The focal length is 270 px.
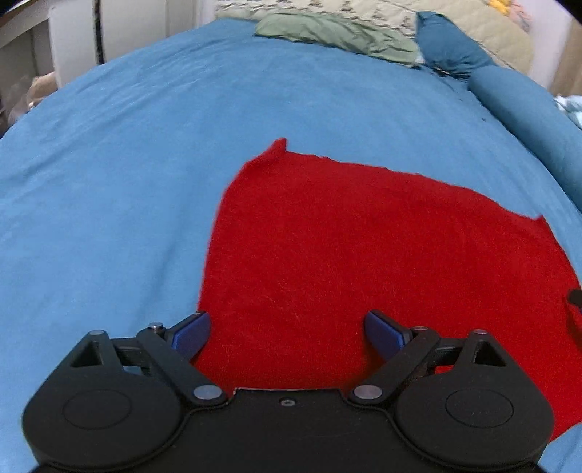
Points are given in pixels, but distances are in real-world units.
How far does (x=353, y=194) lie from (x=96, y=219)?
204 mm

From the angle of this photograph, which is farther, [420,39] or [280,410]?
[420,39]

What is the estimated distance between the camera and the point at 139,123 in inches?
9.98

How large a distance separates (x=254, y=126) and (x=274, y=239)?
167mm

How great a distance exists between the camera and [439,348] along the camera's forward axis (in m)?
0.085

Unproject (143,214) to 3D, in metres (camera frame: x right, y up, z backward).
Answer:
(-0.107, 0.029, -0.176)

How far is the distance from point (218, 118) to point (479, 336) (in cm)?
30.9

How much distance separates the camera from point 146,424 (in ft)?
0.146

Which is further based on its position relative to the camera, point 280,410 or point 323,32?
point 323,32

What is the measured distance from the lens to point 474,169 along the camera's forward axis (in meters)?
0.299

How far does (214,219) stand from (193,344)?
0.096 m

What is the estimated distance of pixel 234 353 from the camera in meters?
0.124

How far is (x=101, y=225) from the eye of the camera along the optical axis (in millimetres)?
164

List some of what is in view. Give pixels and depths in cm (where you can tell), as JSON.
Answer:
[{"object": "cream quilted pillow", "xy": [473, 32]}, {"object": "red knitted garment", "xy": [363, 254]}, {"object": "green folded cloth", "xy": [338, 28], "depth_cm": 71.6}, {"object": "blue bed sheet", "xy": [127, 163], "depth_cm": 20.9}]

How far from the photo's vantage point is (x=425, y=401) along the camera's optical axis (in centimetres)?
5.3

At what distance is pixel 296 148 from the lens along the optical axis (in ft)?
0.827

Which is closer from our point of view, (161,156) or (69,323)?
(69,323)

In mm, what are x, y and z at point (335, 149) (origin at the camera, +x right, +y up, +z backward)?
(47, 107, -262)
